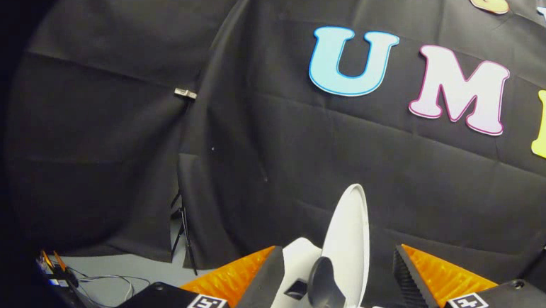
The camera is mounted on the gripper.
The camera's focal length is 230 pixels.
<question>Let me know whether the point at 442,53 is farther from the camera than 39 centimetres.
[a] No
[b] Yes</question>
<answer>b</answer>
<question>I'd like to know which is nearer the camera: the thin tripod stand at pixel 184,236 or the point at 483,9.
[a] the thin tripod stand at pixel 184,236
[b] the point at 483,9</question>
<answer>b</answer>
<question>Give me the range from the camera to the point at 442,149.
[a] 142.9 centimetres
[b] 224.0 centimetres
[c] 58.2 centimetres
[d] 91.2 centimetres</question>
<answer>c</answer>
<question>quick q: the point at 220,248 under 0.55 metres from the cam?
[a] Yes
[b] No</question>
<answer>b</answer>
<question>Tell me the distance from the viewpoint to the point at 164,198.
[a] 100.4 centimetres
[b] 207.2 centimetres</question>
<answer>a</answer>
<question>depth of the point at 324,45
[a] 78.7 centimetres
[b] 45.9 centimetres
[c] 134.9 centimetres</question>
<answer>a</answer>
